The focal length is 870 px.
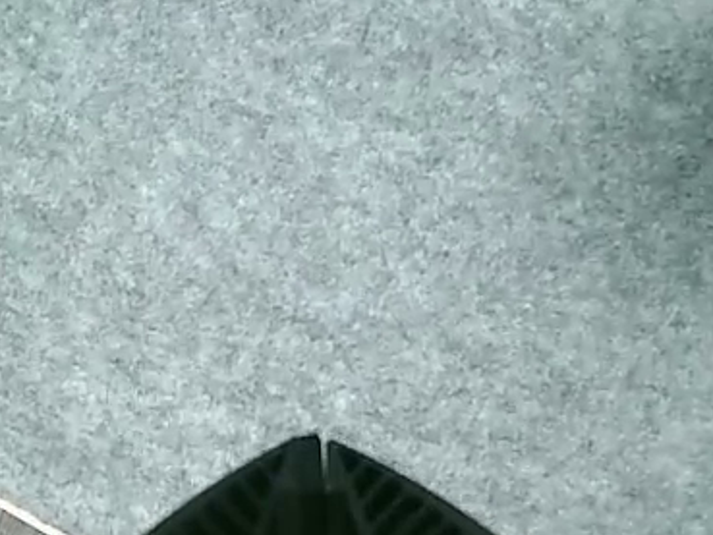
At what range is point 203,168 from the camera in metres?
0.246

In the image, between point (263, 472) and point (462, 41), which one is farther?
point (462, 41)

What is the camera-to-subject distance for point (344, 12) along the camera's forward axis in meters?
0.233

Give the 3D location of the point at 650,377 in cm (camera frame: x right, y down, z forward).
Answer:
(7.9, 3.0, 23.4)

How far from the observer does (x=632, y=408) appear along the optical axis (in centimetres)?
23.6

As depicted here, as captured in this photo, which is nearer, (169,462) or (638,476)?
(638,476)

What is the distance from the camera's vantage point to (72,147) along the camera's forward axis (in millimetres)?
252

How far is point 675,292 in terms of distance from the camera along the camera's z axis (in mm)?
229

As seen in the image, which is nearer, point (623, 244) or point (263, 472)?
point (263, 472)

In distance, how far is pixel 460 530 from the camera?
10.4 cm

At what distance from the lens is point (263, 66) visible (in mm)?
239

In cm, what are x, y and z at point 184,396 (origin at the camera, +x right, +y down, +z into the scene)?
(-5.1, 3.9, 25.9)

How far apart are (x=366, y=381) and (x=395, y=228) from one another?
0.147 ft

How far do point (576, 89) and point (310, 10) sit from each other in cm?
7.3

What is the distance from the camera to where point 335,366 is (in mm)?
249

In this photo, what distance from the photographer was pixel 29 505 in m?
0.275

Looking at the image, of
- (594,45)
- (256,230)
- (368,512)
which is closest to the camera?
(368,512)

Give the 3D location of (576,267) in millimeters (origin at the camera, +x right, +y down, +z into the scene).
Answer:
(59, 0, 232)

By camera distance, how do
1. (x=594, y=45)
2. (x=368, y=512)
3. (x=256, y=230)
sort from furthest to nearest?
(x=256, y=230) > (x=594, y=45) > (x=368, y=512)

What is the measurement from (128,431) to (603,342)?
0.468ft

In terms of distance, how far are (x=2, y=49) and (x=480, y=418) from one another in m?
0.169

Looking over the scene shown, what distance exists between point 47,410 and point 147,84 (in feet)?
0.341

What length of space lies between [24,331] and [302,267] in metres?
0.089
